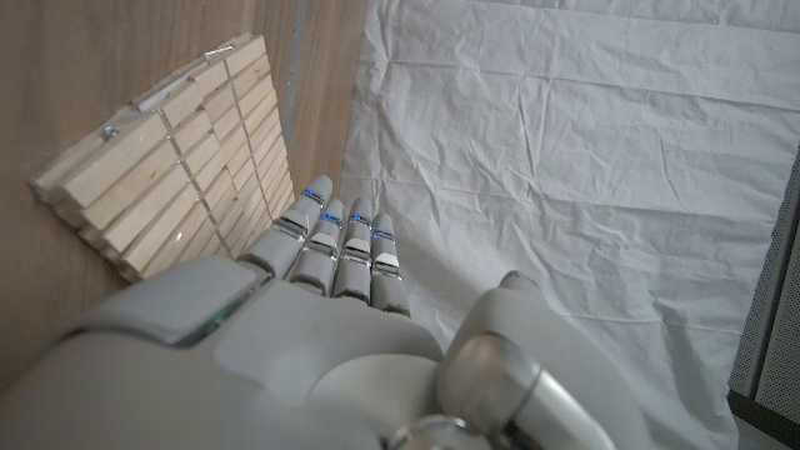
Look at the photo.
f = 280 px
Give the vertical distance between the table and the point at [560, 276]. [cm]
45.1

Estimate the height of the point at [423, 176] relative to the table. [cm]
15.5

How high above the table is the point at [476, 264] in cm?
28.1

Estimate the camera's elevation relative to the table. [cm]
12.6

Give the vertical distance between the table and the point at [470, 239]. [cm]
26.3

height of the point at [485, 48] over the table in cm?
22.8

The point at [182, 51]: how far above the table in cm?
0.0

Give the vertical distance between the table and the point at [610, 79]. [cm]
46.1

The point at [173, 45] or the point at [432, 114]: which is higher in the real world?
point at [432, 114]

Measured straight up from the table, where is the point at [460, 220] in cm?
23.9

